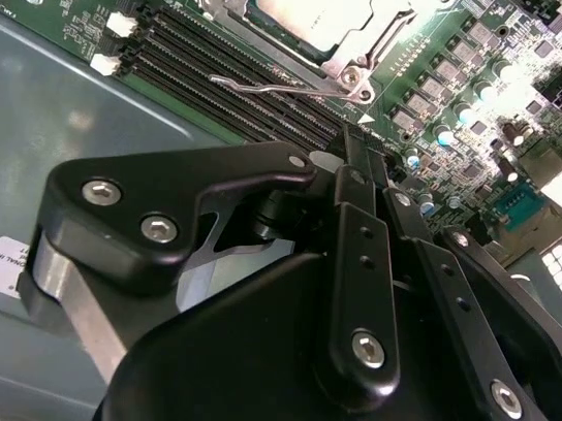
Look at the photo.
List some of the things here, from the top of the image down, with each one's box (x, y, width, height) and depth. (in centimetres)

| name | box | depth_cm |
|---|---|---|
| black RAM slot | [148, 31, 187, 111] | 19.1 |
| black RAM slot | [139, 47, 190, 100] | 20.2 |
| cylindrical capacitor | [493, 60, 29, 24] | 18.5 |
| black RAM slot | [131, 62, 143, 79] | 20.2 |
| cylindrical capacitor | [475, 80, 23, 22] | 19.0 |
| cylindrical capacitor | [454, 102, 21, 23] | 19.6 |
| cylindrical capacitor | [502, 123, 23, 24] | 20.4 |
| cylindrical capacitor | [433, 124, 23, 23] | 20.3 |
| cylindrical capacitor | [404, 148, 16, 21] | 21.2 |
| cylindrical capacitor | [496, 157, 23, 26] | 21.5 |
| cylindrical capacitor | [417, 194, 18, 23] | 22.7 |

